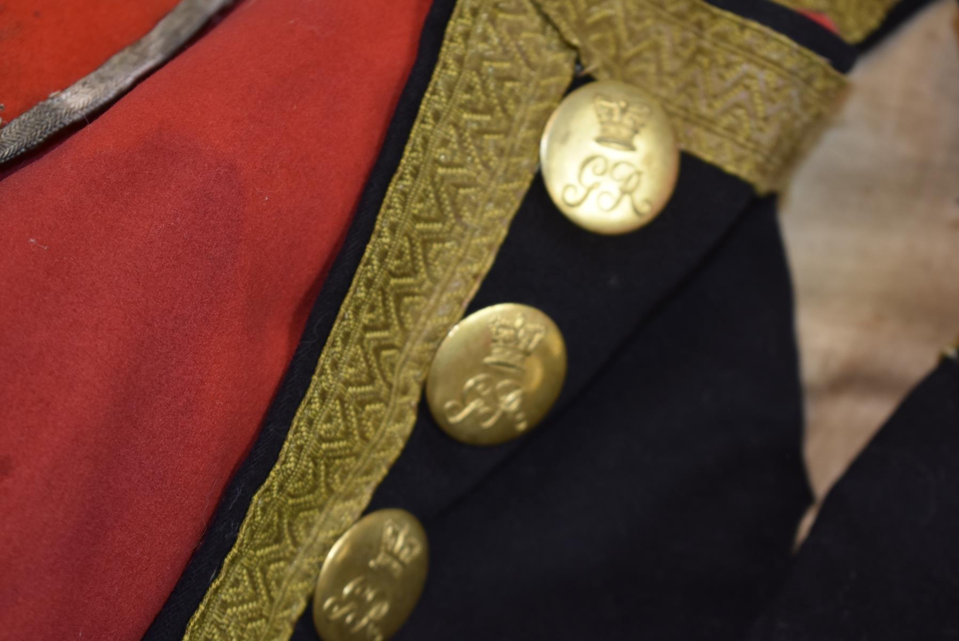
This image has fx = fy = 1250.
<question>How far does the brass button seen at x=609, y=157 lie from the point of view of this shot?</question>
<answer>197 millimetres</answer>
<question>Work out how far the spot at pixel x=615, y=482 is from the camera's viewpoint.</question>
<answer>226 millimetres</answer>
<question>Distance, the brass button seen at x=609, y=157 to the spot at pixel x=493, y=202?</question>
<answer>20 millimetres</answer>
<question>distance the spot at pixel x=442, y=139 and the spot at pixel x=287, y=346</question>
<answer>39 millimetres</answer>
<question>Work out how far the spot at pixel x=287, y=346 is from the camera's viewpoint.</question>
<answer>187 millimetres</answer>
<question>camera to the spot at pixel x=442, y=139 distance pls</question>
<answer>189 millimetres</answer>
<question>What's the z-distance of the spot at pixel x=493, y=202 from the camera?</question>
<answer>195 millimetres</answer>
